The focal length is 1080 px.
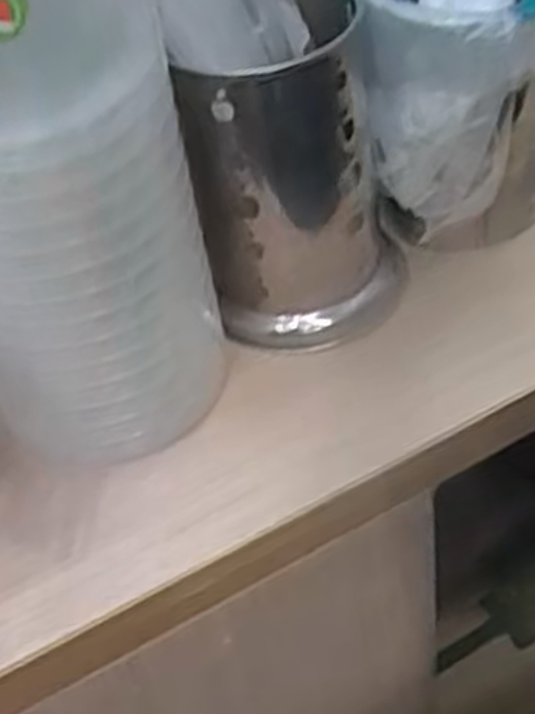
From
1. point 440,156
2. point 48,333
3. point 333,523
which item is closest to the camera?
point 48,333

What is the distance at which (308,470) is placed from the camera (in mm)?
526

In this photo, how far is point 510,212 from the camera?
62.4 cm

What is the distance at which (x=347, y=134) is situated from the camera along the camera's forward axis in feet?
1.752

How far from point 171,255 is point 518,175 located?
0.231 m

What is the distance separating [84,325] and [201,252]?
0.081 meters

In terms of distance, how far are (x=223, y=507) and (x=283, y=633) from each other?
88mm

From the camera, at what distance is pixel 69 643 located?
1.560 feet

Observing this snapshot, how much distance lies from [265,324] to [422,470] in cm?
11.8

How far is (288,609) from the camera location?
1.803 feet

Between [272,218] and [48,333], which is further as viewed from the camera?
[272,218]

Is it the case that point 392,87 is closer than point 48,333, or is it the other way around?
point 48,333

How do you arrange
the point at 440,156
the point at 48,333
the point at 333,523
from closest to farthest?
the point at 48,333 < the point at 333,523 < the point at 440,156

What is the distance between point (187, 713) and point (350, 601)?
0.104 metres

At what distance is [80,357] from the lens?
0.487 m

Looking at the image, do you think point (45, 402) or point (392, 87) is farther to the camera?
point (392, 87)

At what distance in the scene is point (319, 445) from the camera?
21.13 inches

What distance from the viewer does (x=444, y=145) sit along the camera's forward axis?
574 mm

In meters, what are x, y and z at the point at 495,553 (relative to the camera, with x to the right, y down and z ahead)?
(0.218, 0.187, 1.020)

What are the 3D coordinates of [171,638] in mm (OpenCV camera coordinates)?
(-46, 135, 513)

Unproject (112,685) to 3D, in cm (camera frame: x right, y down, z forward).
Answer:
(-7.3, 15.5, 50.7)

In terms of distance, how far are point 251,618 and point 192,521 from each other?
0.064m

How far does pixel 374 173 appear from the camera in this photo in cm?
60.2
